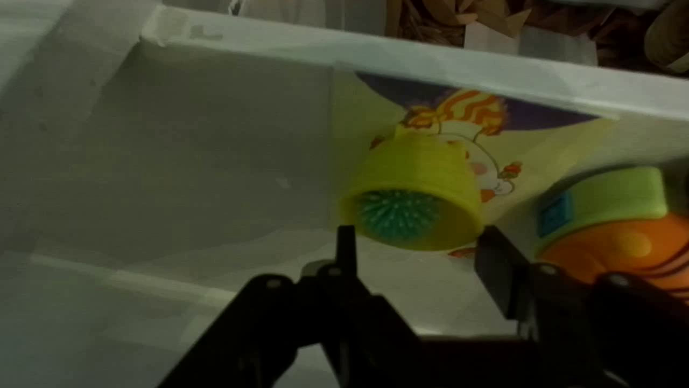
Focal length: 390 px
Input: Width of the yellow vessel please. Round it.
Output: 5 cm, roughly.
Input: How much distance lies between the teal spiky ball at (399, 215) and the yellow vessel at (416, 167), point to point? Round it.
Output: Approximately 3 cm.
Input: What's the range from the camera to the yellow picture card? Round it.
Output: I'd say 15 cm.
